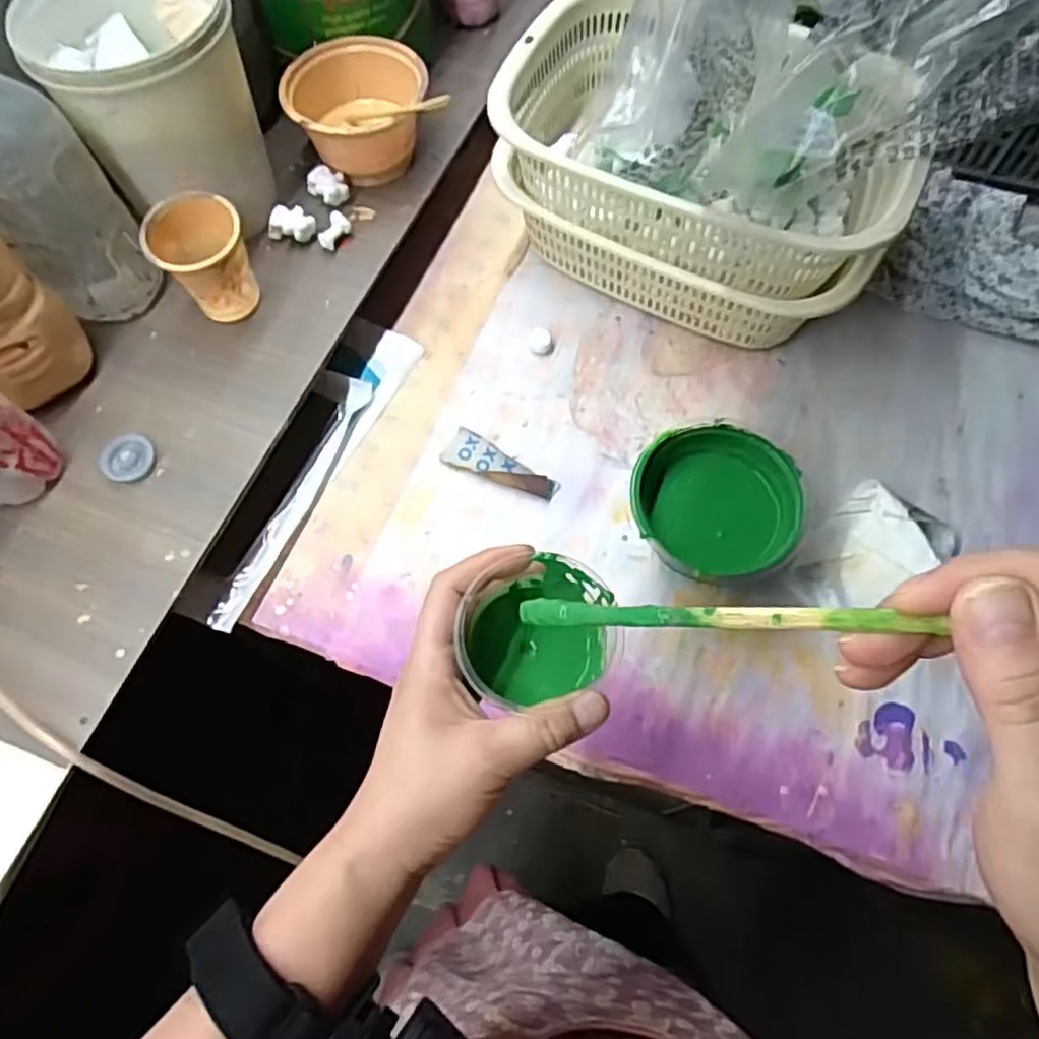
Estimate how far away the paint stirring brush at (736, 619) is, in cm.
21.4
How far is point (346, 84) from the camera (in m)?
0.56
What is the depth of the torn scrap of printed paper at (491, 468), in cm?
55.1
